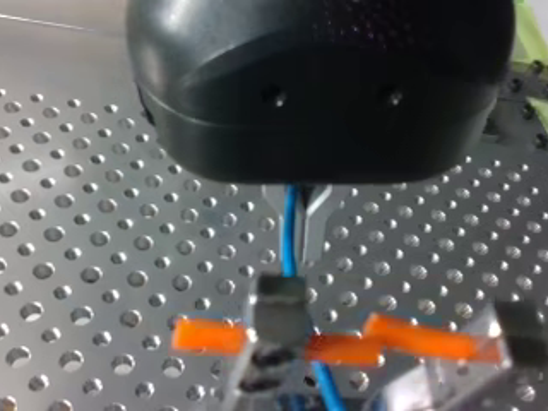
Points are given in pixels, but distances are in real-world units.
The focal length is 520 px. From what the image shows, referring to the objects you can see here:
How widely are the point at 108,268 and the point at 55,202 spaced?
1.80 inches

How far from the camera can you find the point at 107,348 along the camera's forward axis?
0.21m

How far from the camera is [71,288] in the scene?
224 mm

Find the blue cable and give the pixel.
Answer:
(288, 232)

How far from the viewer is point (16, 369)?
19.9 cm

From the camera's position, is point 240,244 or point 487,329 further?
point 240,244

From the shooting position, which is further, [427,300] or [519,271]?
[519,271]

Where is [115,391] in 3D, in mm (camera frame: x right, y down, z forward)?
(-62, 73, 201)

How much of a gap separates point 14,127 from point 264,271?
0.15 meters

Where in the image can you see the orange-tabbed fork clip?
[211, 336]

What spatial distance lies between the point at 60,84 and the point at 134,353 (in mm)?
171

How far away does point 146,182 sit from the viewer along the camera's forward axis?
0.889ft

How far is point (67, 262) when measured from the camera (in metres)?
0.23

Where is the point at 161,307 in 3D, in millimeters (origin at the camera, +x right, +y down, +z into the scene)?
(-49, 45, 227)

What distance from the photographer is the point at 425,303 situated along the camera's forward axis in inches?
10.24

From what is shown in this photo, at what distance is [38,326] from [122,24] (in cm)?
21.9

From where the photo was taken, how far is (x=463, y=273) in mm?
275

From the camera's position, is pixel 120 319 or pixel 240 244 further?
pixel 240 244

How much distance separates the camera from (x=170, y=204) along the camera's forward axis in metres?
0.26
